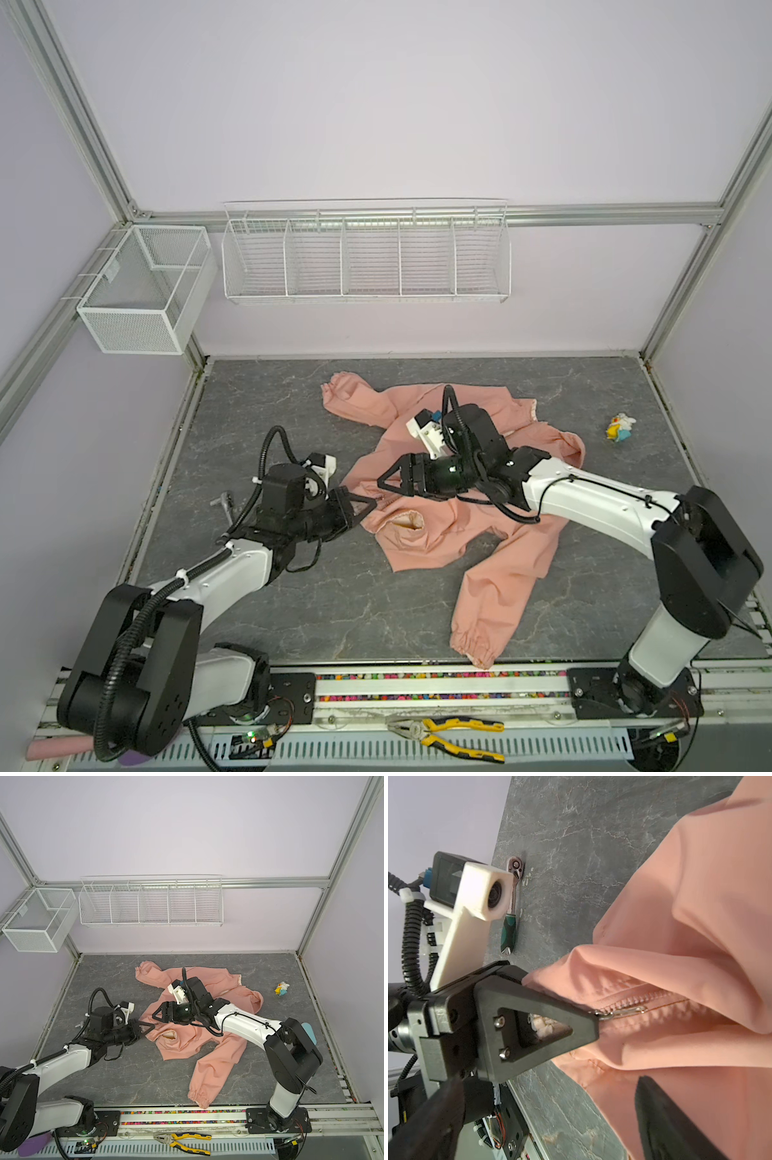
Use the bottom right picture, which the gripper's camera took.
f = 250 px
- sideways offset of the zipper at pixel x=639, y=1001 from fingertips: right: 0.056 m
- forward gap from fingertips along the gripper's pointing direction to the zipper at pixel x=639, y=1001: 0.057 m
